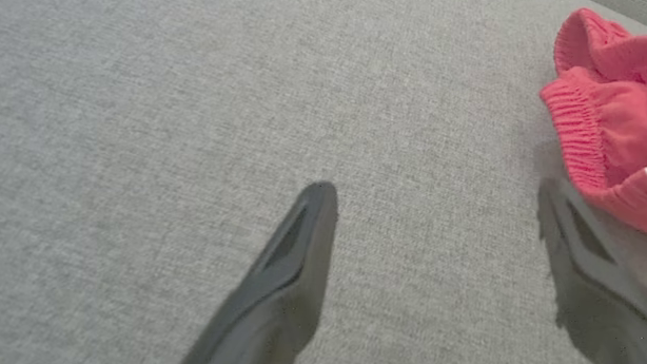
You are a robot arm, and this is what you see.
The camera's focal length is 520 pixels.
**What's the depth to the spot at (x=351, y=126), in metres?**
0.201 metres

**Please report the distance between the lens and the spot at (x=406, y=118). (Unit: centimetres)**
21.0 centimetres

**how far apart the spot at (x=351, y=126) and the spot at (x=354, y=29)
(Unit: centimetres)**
6.5 centimetres

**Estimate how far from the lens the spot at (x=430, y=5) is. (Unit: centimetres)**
27.3 centimetres

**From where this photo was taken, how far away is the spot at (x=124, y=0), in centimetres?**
22.2 centimetres

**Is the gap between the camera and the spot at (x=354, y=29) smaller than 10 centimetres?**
No

